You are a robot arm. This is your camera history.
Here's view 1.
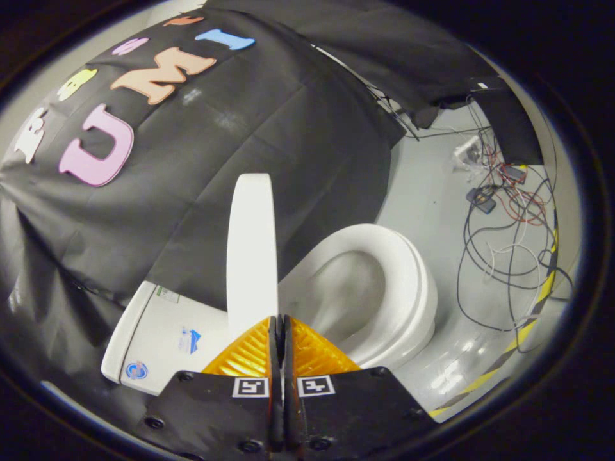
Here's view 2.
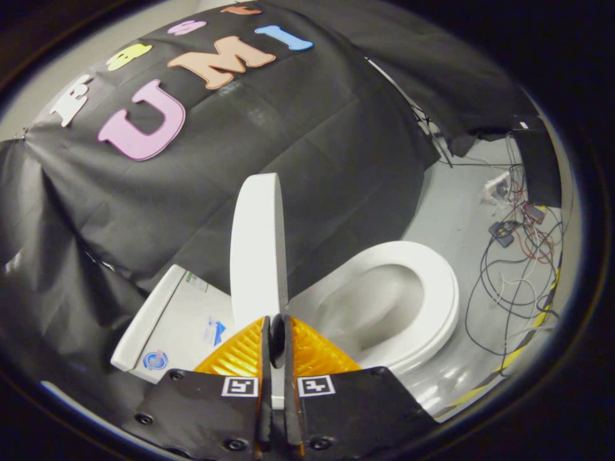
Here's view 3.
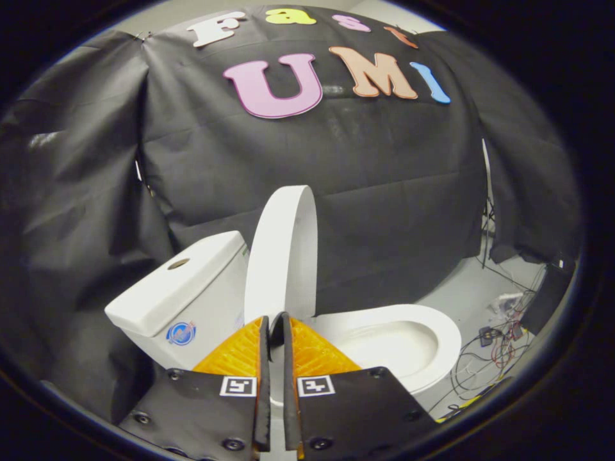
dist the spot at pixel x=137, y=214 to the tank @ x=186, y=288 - 379 millimeters
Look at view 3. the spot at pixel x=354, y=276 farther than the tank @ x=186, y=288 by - 516 millimeters
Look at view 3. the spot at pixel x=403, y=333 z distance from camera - 411 millimeters
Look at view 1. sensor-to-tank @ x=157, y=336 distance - 278 millimeters
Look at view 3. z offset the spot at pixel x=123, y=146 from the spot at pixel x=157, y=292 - 165 millimeters
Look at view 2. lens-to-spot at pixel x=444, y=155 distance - 986 millimeters
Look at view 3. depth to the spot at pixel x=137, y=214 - 432 millimeters
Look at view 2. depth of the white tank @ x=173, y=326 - 282 millimeters
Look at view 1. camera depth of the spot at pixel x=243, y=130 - 606 millimeters
